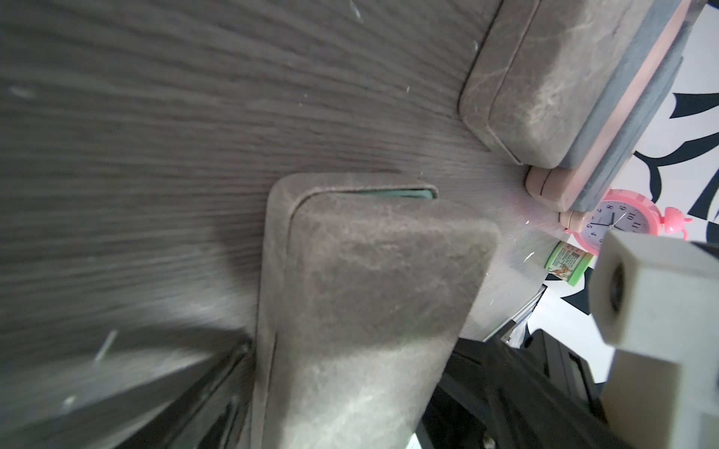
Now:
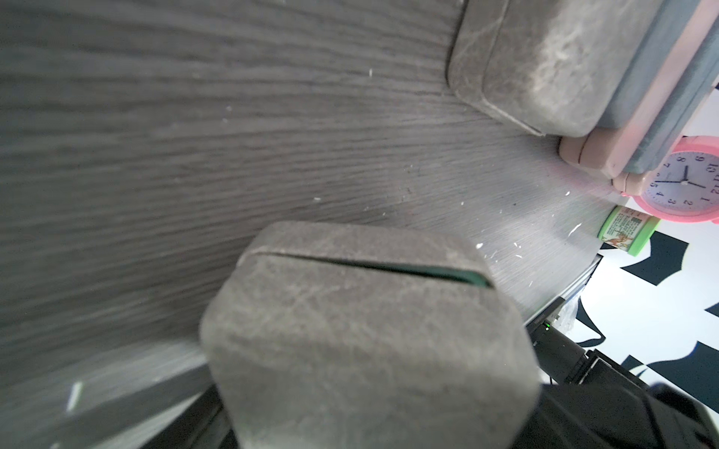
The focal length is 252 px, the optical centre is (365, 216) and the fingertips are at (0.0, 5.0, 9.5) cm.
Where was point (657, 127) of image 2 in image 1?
[596, 175]
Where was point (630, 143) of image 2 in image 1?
[578, 185]
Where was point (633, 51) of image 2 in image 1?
[589, 110]
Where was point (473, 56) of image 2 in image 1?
[483, 91]
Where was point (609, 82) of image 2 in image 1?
[574, 129]
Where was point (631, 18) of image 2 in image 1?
[591, 85]
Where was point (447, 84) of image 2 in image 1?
[458, 110]
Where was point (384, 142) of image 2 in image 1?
[406, 148]
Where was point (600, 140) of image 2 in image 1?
[558, 177]
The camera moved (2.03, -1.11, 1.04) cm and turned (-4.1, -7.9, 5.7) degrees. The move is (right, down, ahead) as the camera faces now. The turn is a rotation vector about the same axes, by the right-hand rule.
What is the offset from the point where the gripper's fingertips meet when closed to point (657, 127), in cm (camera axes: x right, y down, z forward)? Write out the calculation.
Match in image 1: (596, 175)
Lens distortion: small
With the camera's turn undone = (596, 175) rotated by (4.1, 7.9, -5.7) degrees = (668, 119)
Parallax in x = 668 − 657 = 11 px
Pixels from centre = 668 − 365 = 303 px
Depth = (focal length × move right − pixels from centre × move ahead) / parallax = (252 × 2.03 − 303 × 1.04) / 11 = (511.56 − 315.12) / 11 = 196.44 / 11 = 17.9 cm
Right of the camera ≈ 20.9 cm
Down from the camera ≈ -5.9 cm
Offset = (right, down, depth) − fingertips = (20.9, -5.9, 17.9) − (0.0, 5.0, 9.5) = (20.9, -10.9, 8.4) cm
Would closing now pinch that exact spot? no
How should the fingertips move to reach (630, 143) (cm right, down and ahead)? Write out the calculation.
Match in image 1: (578, 185)
Lens distortion: small
With the camera's turn undone = (578, 185) rotated by (4.1, 7.9, -5.7) degrees = (644, 134)
Parallax in x = 644 − 630 = 14 px
Pixels from centre = 644 − 365 = 279 px
Depth = (focal length × move right − pixels from centre × move ahead) / parallax = (252 × 2.03 − 279 × 1.04) / 14 = (511.56 − 290.16) / 14 = 221.4 / 14 = 15.8 cm
Right of the camera ≈ 16.8 cm
Down from the camera ≈ -4.3 cm
Offset = (right, down, depth) − fingertips = (16.8, -4.3, 15.8) − (0.0, 5.0, 9.5) = (16.8, -9.3, 6.3) cm
Would closing now pinch that exact spot? no
